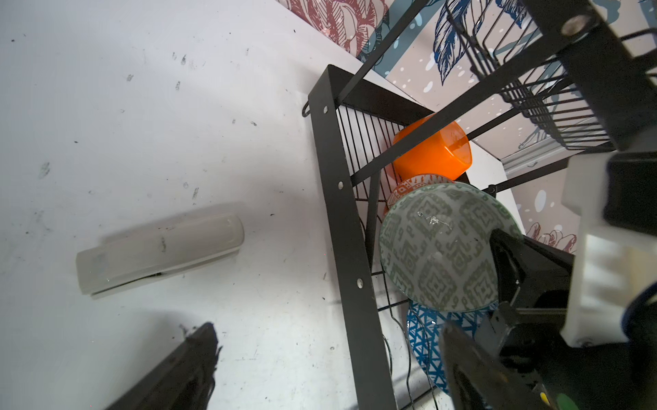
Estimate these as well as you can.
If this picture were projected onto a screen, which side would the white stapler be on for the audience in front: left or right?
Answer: left
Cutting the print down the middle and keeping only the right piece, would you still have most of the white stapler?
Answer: no
